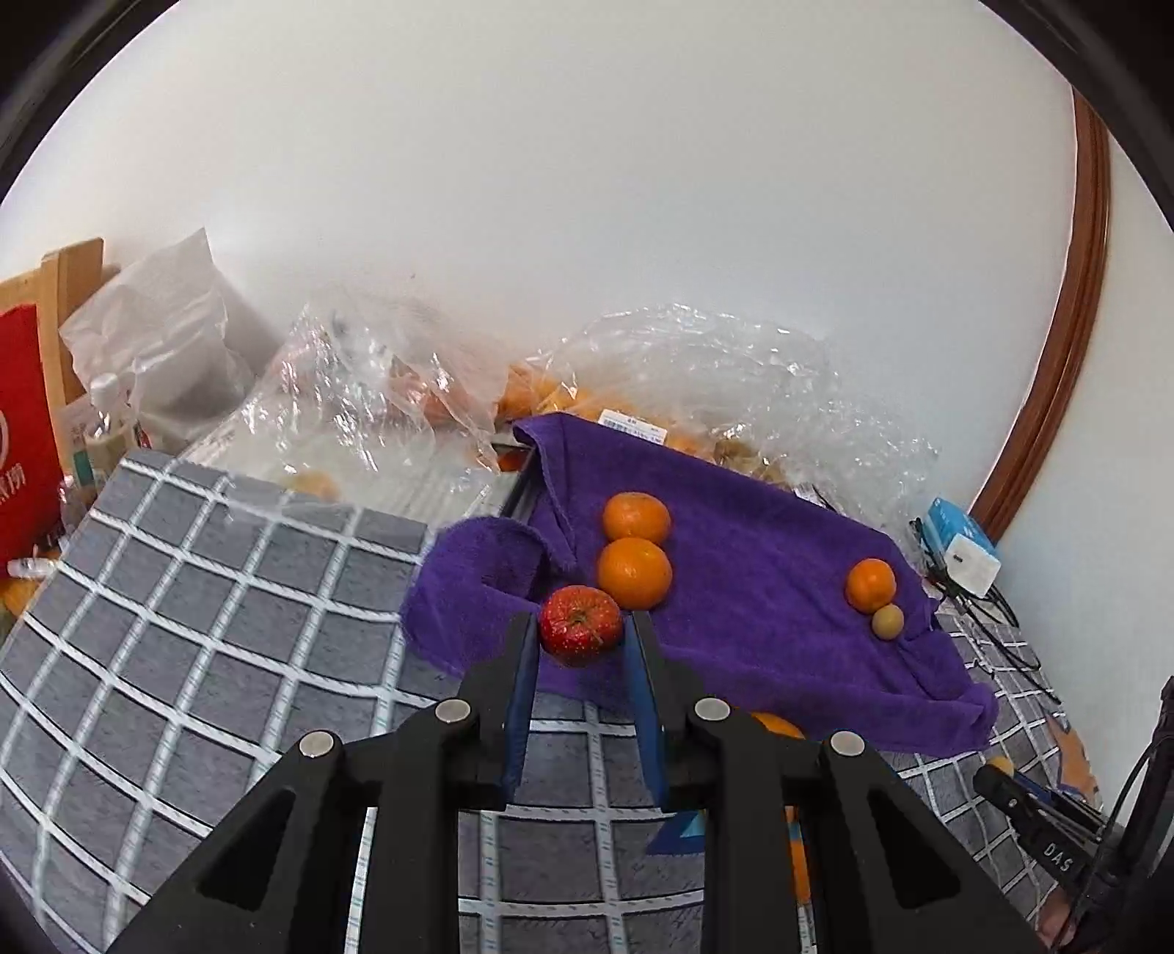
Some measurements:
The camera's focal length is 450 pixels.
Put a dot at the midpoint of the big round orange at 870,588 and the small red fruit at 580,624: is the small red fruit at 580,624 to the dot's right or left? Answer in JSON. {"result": "left"}
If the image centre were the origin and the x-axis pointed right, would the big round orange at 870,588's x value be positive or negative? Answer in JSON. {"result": "positive"}
